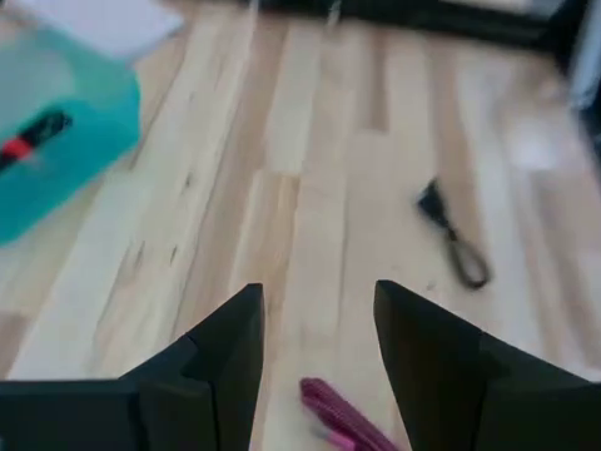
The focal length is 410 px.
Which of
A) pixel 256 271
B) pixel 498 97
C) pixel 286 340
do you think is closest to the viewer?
pixel 286 340

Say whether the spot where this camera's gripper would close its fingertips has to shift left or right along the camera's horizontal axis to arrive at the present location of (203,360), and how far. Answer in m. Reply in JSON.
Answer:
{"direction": "left", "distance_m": 0.020}

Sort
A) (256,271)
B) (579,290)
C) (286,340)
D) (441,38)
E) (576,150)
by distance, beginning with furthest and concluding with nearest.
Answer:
(441,38) > (576,150) > (579,290) > (256,271) > (286,340)

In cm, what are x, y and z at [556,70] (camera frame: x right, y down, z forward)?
(34.8, -21.1, 56.6)

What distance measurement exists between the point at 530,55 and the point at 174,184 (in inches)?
20.62

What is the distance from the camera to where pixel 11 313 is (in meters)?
0.28

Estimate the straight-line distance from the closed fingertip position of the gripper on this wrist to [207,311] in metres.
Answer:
0.21

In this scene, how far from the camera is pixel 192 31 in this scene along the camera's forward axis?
0.50 m

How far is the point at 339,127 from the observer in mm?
441

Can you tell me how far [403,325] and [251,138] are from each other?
352 millimetres

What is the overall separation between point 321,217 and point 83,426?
337mm

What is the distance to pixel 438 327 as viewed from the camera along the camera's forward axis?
3.03 inches

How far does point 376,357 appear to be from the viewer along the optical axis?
0.996 feet

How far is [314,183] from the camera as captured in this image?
0.39 m

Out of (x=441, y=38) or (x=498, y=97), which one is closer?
(x=498, y=97)

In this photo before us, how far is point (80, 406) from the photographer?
0.03m

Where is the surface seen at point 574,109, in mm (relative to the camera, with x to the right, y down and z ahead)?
(341, -145, 520)

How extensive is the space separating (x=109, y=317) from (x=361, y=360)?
18.8cm

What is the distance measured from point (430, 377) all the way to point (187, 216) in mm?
302

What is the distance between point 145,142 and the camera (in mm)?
390

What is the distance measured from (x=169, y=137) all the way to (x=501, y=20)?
50.0 centimetres

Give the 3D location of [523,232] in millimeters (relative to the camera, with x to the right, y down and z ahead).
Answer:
(212, 7, 394)

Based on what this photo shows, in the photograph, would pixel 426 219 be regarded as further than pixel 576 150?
No

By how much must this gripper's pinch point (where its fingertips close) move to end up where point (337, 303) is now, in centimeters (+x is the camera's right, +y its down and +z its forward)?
(2.4, 4.2, 21.4)

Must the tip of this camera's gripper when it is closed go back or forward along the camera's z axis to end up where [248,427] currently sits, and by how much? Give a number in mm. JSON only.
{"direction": "back", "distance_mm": 29}

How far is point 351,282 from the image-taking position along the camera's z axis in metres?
0.34

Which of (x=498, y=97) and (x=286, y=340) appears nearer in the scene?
(x=286, y=340)
